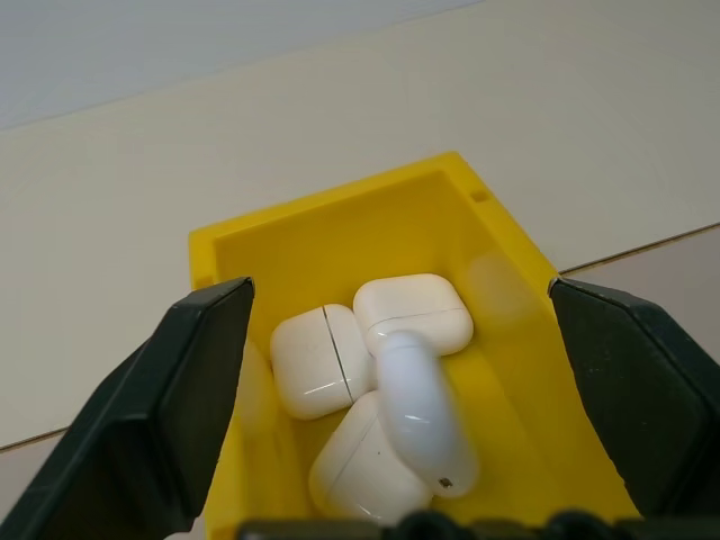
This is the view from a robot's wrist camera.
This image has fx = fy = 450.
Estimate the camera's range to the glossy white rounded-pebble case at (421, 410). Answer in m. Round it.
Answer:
0.16
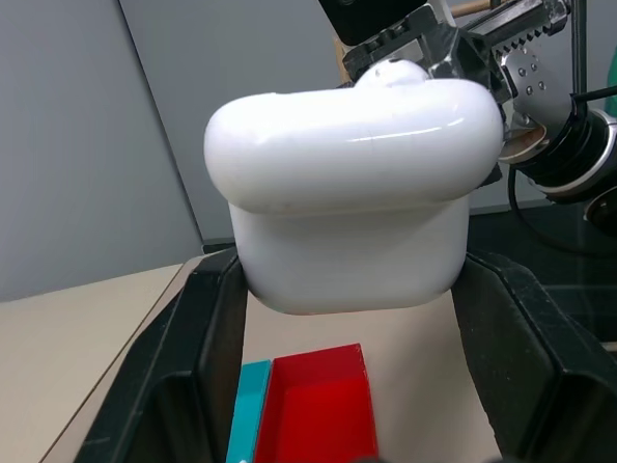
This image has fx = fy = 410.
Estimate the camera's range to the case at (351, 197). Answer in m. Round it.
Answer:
0.07
